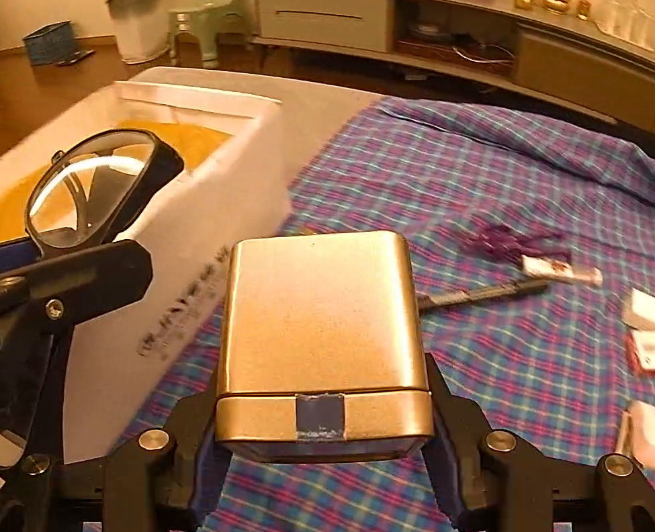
**From where this photo was taken, how far away is the surface at x=538, y=248 (metres)?**
~0.35m

**Could you check if the surface at x=74, y=188 is closer to the camera than 0.3m?**
yep

**dist the surface at x=72, y=74 to the surface at x=74, y=188 (metres)?**
~2.83m

**Please determine how far apart the surface at x=504, y=99 and the surface at x=565, y=182 are. Give it in metres.**
~1.26m

**Need to know the nearer one: the surface at x=565, y=182 or the surface at x=72, y=74.**
the surface at x=565, y=182

